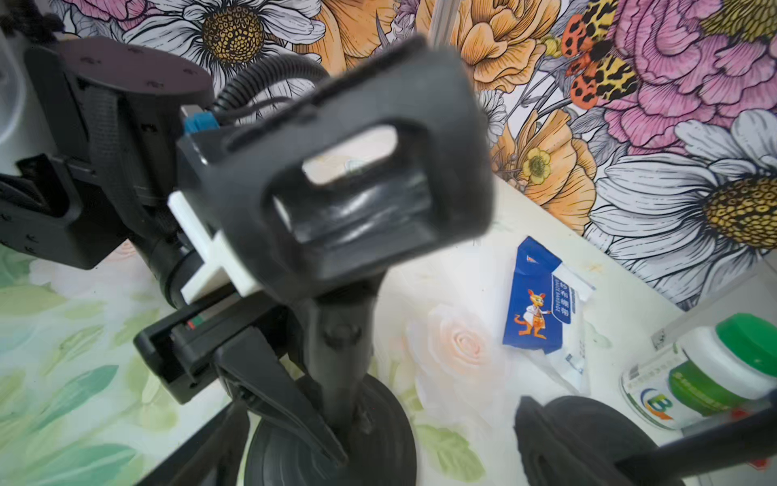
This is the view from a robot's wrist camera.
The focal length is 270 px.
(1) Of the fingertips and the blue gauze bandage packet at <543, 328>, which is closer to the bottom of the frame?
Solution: The fingertips.
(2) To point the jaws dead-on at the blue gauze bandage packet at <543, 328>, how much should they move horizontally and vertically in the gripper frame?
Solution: Right 15 centimetres / down 9 centimetres.
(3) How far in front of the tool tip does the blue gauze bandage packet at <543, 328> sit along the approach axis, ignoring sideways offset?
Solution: 14 centimetres.
